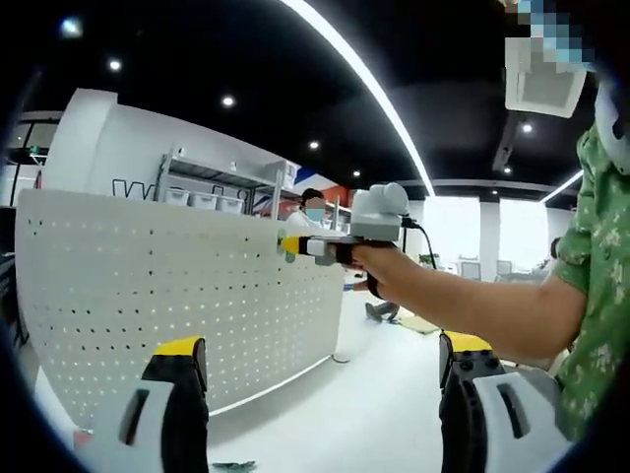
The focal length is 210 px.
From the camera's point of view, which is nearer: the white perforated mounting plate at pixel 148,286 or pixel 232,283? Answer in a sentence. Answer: From the camera's viewpoint, the closer of the white perforated mounting plate at pixel 148,286 and pixel 232,283 is the white perforated mounting plate at pixel 148,286.
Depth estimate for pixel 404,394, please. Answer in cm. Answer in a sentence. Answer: Along the camera's viewing axis, pixel 404,394 is 35.8 cm out.
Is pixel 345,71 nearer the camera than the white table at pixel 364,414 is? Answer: No.
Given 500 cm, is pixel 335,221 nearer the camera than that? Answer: Yes.
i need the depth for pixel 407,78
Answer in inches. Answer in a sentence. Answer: The depth of pixel 407,78 is 65.3 in.
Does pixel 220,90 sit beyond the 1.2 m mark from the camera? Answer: Yes.
